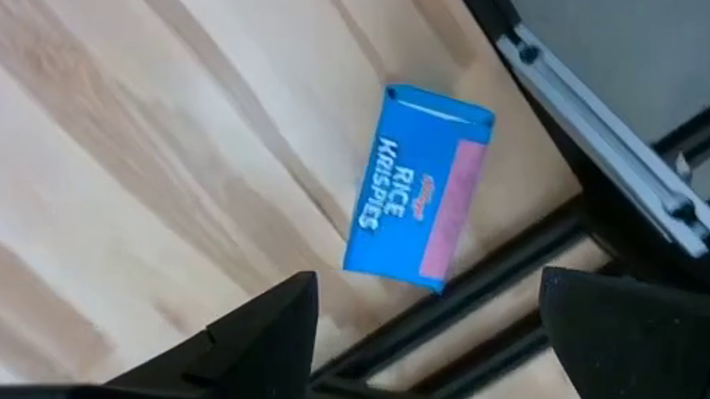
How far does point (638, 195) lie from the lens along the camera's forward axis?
219mm

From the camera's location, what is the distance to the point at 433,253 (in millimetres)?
181

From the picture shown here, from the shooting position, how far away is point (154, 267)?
1.055 ft

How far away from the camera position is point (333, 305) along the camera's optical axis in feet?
1.07

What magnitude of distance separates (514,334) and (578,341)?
0.25m

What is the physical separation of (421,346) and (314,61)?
7.99 inches

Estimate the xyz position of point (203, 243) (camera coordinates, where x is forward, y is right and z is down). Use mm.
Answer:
(316, -99, 29)

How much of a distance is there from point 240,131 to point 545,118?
0.616 feet

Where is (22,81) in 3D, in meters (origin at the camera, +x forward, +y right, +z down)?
(0.288, -0.195, -0.069)

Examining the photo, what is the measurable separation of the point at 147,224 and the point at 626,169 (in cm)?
28.4

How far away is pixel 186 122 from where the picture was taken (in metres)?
0.29

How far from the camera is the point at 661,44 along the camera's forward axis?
0.31 metres

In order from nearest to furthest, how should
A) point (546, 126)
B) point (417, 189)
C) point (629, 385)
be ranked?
point (629, 385) < point (417, 189) < point (546, 126)

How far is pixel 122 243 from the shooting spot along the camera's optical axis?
0.32 metres

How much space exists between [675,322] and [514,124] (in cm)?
23.9

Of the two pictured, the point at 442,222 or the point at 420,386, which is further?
the point at 420,386

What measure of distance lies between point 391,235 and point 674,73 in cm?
26.2

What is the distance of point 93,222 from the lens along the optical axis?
313mm

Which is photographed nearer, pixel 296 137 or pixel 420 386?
pixel 296 137

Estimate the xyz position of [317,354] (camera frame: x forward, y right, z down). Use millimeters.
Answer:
(339, -27, 112)

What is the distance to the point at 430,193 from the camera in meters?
0.17

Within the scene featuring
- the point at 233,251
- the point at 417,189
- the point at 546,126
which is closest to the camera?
the point at 417,189

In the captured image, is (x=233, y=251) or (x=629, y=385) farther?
(x=233, y=251)
